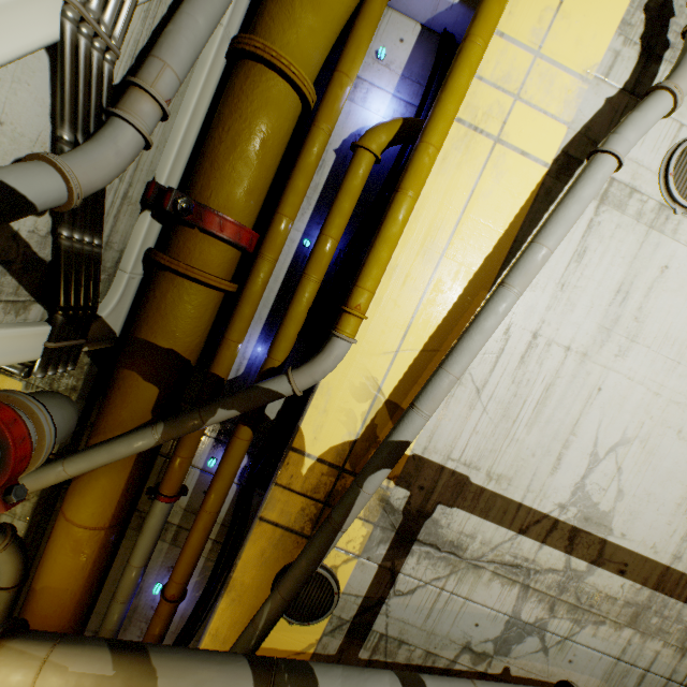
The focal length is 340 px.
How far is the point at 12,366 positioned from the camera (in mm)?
2814

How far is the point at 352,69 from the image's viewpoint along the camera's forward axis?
3631 millimetres

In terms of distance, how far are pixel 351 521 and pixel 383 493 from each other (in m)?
0.62

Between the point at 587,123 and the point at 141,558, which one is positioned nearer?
the point at 587,123

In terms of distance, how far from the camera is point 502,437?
4.06m

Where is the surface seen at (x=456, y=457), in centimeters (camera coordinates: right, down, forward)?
(134, 136, 407)

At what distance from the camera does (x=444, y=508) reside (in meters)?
4.14

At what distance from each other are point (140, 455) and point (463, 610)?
4325mm

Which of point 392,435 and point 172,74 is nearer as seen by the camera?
point 172,74

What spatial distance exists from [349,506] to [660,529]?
13.1 feet

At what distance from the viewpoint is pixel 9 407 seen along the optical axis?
2.28 m

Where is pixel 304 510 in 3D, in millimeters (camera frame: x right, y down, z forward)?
(-466, 1986, 4086)

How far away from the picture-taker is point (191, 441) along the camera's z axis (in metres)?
4.00

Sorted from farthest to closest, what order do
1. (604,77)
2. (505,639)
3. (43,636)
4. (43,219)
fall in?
(505,639), (604,77), (43,636), (43,219)

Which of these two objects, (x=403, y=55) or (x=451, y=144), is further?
(x=403, y=55)

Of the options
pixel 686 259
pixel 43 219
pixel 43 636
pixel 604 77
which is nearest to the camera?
pixel 43 219

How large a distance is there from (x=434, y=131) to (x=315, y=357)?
2476 millimetres

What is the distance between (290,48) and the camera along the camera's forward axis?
10.9 feet

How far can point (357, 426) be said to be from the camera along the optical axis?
3.99 m

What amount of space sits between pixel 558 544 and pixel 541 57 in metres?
5.56

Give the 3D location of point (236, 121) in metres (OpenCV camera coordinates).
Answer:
(-1.04, -2.16, 3.34)

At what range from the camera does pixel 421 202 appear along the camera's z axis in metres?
3.74

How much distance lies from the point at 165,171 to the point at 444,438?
4.11 metres
